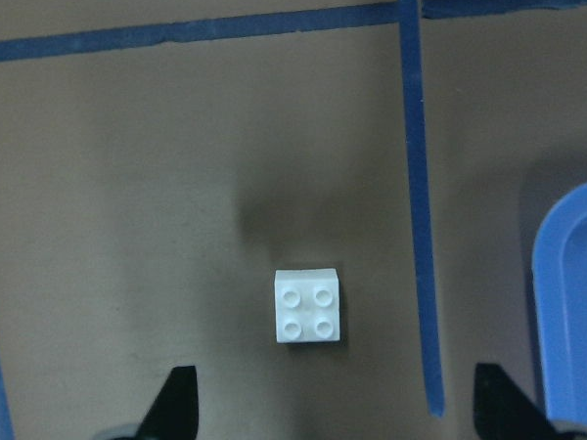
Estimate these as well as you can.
**Question:** Would the gripper have to move left or right to meet the block?
**Answer:** Horizontally, the block is offset from the gripper to the left.

**Question:** The block: how far in front of the fingers, along the direction the hand points in mm? Roughly is fine.
**Answer:** For the fingertips to be even with the block, the arm must advance 68 mm.

